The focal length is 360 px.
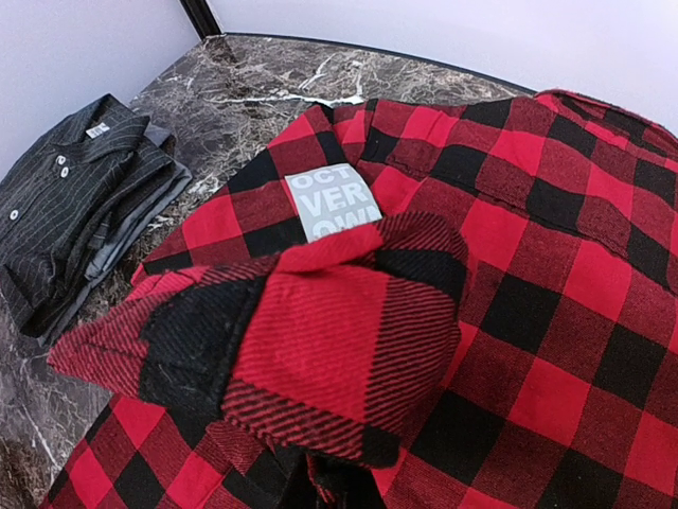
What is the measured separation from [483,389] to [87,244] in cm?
31.4

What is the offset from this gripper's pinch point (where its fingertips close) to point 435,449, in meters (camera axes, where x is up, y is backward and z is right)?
(-0.047, -0.068, 0.054)

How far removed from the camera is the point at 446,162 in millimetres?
247

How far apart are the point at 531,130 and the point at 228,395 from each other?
275 mm

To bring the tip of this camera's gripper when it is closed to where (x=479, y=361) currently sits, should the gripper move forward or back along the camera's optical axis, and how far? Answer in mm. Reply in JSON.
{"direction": "forward", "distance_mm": 86}

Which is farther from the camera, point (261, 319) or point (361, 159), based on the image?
point (361, 159)

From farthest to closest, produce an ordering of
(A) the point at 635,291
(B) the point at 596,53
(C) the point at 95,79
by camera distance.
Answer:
(C) the point at 95,79 > (B) the point at 596,53 > (A) the point at 635,291

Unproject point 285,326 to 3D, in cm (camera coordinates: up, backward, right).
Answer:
(-1.3, -6.3, -0.8)

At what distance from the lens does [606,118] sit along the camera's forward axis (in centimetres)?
22.9

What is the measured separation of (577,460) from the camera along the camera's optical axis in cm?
13.5

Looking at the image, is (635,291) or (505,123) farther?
(505,123)

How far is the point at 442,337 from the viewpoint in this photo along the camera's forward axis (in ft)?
0.230

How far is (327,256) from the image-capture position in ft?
0.240

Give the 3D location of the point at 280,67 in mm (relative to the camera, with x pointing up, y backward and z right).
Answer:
(220, -385, -58)

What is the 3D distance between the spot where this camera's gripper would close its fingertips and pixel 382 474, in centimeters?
9.2

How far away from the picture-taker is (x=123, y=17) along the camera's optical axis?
41.6 centimetres

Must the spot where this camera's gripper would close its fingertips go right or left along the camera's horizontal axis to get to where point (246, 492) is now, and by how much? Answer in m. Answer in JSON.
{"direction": "left", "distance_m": 0.047}

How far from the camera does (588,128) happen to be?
231mm

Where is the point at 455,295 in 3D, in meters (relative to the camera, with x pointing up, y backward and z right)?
(-0.009, -0.076, 0.028)

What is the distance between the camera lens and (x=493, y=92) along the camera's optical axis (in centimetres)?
28.7

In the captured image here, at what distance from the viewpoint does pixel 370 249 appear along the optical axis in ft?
0.254

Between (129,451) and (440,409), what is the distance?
21.0 cm

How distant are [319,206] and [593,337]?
191mm

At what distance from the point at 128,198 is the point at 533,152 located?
1.075 ft

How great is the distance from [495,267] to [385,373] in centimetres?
16.4

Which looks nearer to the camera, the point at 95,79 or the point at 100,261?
the point at 100,261

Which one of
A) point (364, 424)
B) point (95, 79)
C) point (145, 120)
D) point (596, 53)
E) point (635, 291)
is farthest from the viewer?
point (95, 79)
